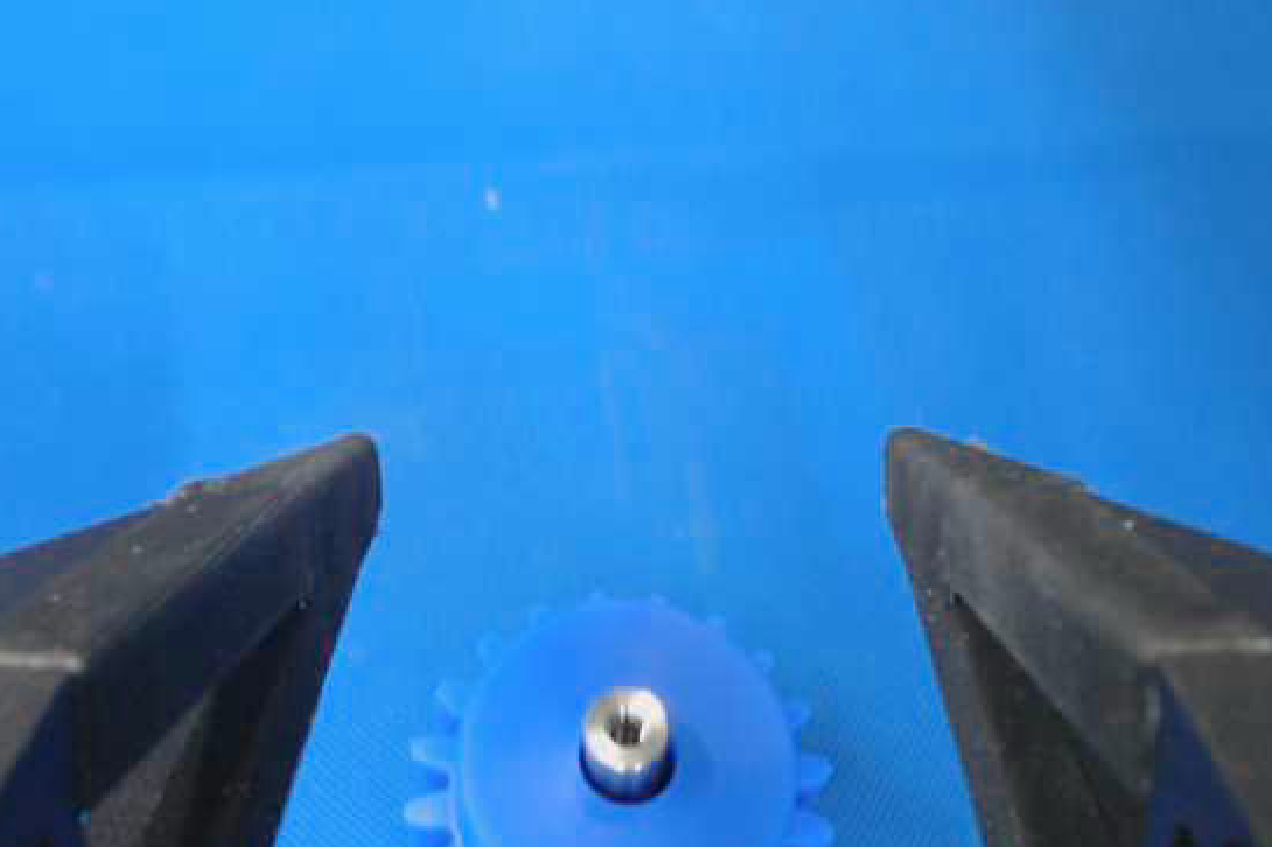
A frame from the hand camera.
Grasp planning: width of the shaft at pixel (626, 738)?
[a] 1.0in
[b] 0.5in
b
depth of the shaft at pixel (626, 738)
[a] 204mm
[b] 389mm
a
